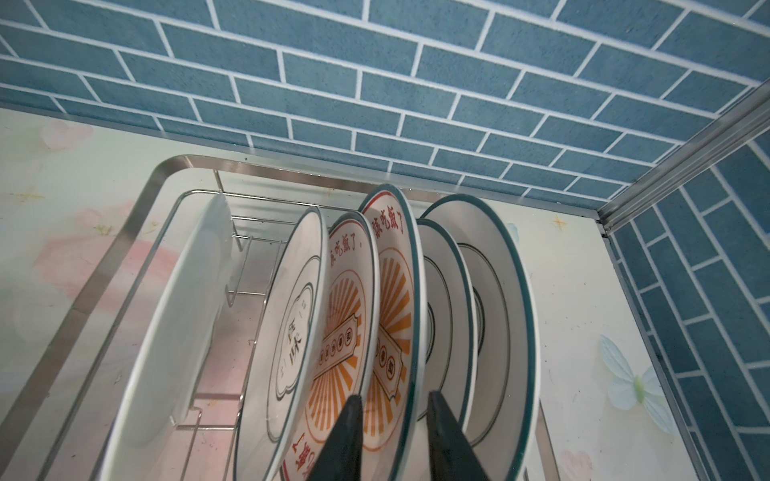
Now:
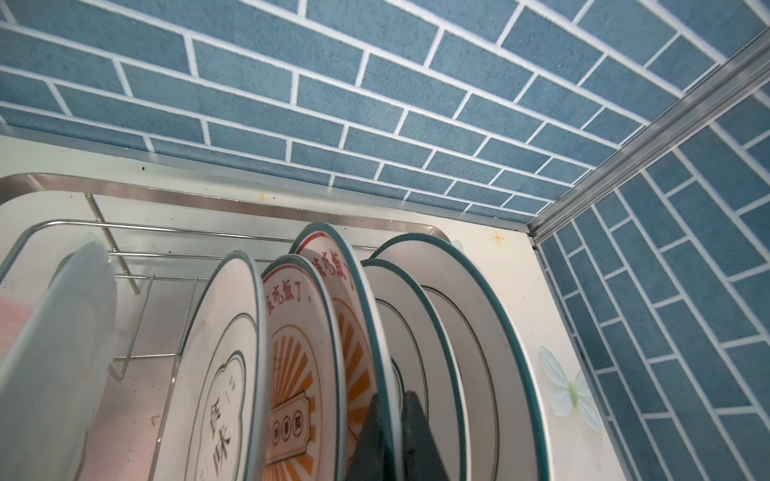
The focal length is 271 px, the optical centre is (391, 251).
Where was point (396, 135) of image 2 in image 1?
[449, 120]
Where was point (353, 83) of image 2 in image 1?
[408, 74]
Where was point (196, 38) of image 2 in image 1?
[285, 51]
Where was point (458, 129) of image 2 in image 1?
[513, 109]
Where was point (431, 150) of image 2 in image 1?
[485, 133]
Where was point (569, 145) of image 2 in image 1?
[646, 118]
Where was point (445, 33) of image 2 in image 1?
[496, 15]
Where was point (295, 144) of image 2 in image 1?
[359, 135]
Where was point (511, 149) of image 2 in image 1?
[574, 127]
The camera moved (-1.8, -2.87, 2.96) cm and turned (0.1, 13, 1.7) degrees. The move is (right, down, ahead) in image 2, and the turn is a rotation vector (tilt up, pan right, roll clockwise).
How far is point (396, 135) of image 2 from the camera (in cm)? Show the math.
Same point in image 1: (449, 120)
Lens distortion: small, but non-square pixels can throw off triangulation
Depth ≈ 35.5 cm
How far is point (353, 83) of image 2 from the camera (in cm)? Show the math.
Same point in image 1: (408, 74)
Lens distortion: small, but non-square pixels can throw off triangulation
Depth ≈ 29.4 cm
